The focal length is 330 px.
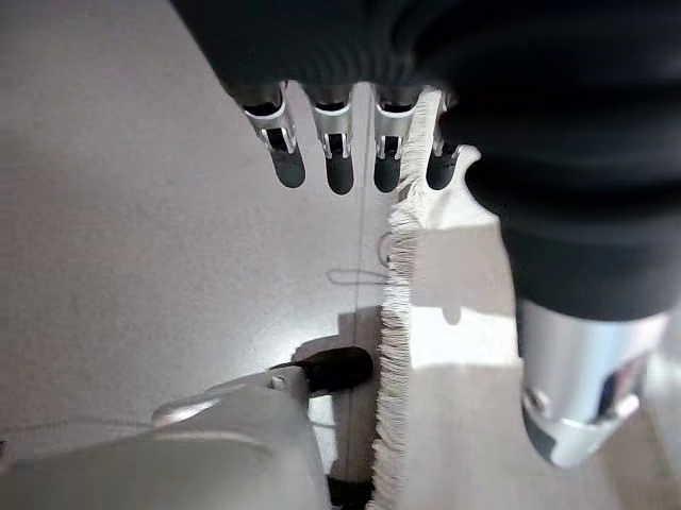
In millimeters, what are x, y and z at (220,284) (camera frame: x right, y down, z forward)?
(-223, 18, 586)

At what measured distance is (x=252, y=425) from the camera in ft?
0.549

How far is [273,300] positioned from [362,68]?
0.530 m

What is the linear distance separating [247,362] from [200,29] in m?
0.546

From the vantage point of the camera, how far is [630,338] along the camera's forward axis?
7.5 cm

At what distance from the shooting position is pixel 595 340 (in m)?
0.075

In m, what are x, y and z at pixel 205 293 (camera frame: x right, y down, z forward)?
(-0.249, 0.035, 0.584)

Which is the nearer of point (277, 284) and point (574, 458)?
point (574, 458)

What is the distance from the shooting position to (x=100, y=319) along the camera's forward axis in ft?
1.922

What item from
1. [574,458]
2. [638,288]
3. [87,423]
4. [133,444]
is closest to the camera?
[638,288]

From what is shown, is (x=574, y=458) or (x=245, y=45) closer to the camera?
(x=245, y=45)

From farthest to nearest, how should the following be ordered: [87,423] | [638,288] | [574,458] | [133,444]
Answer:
[87,423], [133,444], [574,458], [638,288]

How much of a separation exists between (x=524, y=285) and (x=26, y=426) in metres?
0.797

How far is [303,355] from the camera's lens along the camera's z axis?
0.550 m

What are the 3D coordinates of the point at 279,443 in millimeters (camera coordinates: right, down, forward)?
(-33, 82, 161)

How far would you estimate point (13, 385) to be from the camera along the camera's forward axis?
0.571 metres

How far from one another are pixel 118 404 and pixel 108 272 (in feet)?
0.754

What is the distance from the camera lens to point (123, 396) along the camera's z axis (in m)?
0.556

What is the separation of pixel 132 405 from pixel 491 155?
0.665 m

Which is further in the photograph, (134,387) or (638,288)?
(134,387)

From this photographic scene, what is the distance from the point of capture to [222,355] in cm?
56.2

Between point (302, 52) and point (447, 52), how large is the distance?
0.096 ft

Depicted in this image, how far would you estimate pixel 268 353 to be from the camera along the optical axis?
558mm
